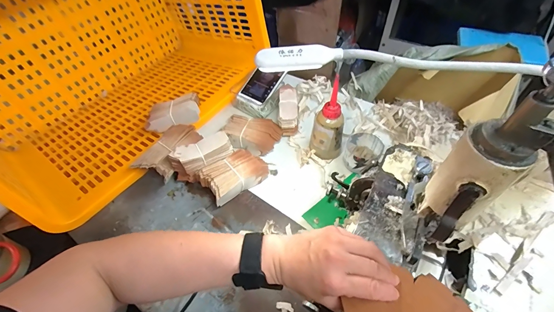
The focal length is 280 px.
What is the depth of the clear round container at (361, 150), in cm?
56.1
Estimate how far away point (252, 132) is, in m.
0.582
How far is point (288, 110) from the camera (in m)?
0.608
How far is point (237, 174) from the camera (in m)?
0.516
